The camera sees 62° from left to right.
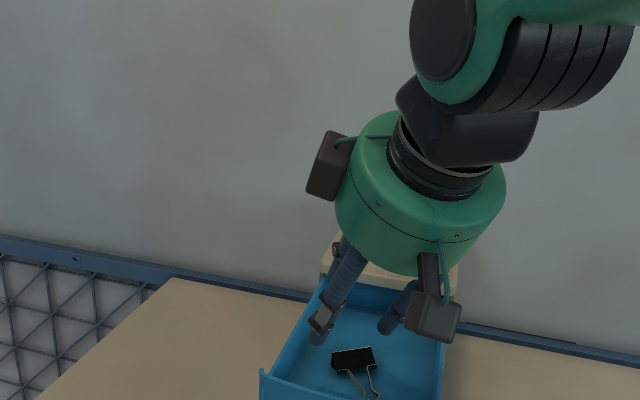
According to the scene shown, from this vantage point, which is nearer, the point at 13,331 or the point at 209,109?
the point at 209,109

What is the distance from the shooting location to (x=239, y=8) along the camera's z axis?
813mm

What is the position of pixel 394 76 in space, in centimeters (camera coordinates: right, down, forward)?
(11.0, -18.2, 78.5)

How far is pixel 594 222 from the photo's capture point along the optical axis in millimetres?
778

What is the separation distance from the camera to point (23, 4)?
90.8cm

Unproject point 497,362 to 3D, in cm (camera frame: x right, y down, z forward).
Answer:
(26.7, 24.5, 80.1)

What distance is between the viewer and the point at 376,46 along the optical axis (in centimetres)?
77.8

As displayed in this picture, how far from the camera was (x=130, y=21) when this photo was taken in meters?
0.867

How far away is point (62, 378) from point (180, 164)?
0.385m

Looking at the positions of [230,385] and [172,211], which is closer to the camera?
[230,385]

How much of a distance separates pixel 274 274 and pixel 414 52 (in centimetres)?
73.3

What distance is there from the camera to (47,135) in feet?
3.229

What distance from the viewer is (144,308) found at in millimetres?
882

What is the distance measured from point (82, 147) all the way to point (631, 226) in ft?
3.008

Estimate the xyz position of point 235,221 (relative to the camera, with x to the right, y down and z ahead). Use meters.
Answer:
(-0.149, 0.038, 0.938)

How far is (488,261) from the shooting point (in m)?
0.839

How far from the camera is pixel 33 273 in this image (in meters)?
1.104

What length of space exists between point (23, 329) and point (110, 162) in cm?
48.7

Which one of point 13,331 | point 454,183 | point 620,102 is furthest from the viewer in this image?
point 13,331

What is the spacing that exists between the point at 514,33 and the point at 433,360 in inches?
16.21

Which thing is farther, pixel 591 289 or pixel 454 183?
pixel 591 289

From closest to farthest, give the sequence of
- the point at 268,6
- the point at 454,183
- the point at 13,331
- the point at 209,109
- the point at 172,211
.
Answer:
the point at 454,183 → the point at 268,6 → the point at 209,109 → the point at 172,211 → the point at 13,331

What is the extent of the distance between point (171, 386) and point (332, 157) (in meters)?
0.506
